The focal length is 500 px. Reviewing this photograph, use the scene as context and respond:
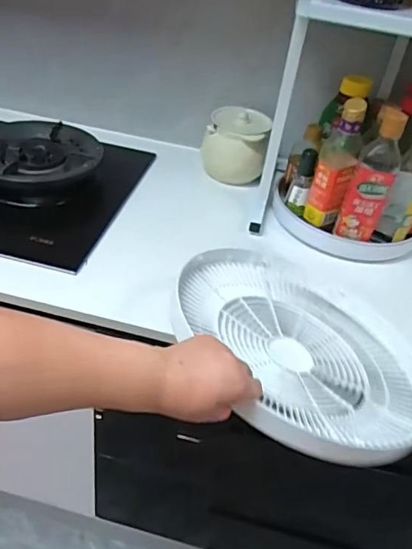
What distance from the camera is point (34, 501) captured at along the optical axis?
1252 mm

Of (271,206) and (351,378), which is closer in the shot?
(351,378)

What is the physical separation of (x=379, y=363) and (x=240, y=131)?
57.8 cm

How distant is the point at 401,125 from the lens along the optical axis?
767mm

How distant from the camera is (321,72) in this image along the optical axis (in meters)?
0.884

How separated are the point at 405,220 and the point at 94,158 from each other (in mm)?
569

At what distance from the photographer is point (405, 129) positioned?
0.806 metres

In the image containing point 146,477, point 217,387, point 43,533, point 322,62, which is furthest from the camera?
point 43,533

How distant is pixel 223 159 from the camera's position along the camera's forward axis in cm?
106.3

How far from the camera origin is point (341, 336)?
0.735m

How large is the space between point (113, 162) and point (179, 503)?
78.6 centimetres

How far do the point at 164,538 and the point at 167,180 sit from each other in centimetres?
87.6

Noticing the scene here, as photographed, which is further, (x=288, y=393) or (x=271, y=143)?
(x=271, y=143)

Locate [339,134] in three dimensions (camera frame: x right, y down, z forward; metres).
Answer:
(0.213, -0.225, 0.803)

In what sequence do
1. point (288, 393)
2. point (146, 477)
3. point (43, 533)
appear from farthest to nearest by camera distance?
point (43, 533) > point (146, 477) > point (288, 393)

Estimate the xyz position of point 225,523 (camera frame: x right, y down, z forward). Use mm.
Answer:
(45, 576, 1173)

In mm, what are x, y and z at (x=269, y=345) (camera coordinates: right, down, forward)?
(83, 93, 660)

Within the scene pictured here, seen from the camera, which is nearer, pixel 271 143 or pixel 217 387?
pixel 217 387

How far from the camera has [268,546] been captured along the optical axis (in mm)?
1194

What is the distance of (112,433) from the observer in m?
1.064

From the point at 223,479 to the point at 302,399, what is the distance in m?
0.618

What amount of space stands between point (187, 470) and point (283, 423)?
66.7cm

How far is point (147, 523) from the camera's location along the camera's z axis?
119.2 centimetres
